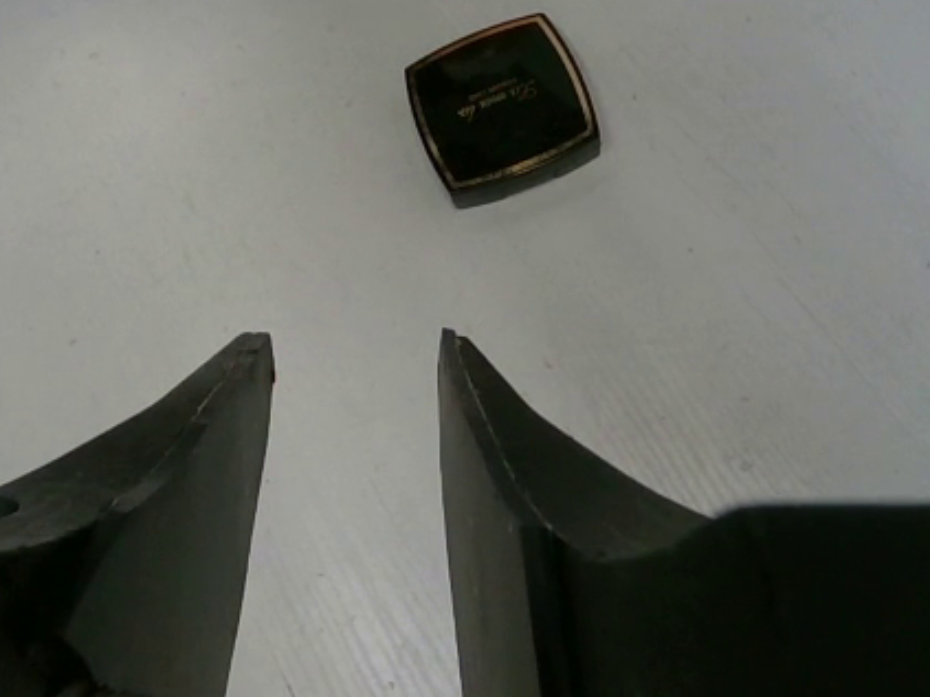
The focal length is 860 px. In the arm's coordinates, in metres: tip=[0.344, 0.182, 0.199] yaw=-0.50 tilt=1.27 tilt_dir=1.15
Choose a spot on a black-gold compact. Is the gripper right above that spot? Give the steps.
Black-gold compact: at (504, 111)
Where the gripper would land: (484, 484)
Offset right in the picture ≈ 0.016 m
Offset up in the picture ≈ 0.138 m
Picture right, in the arm's axes = (cos(yaw), sin(yaw)) = (cos(-0.50), sin(-0.50)) = (0.878, -0.479)
Picture up, in the arm's axes = (-sin(yaw), cos(yaw)) = (0.479, 0.878)
Move = offset right * picture right + offset up * picture up = 0.016 * (0.878, -0.479) + 0.138 * (0.479, 0.878) = (0.080, 0.114) m
Target = tip + move = (0.344, 0.182) + (0.080, 0.114) = (0.424, 0.296) m
Length of the move = sqrt(0.080^2 + 0.114^2) = 0.139 m
Lined up (within 0.02 m)? 0.139 >= 0.02, so no
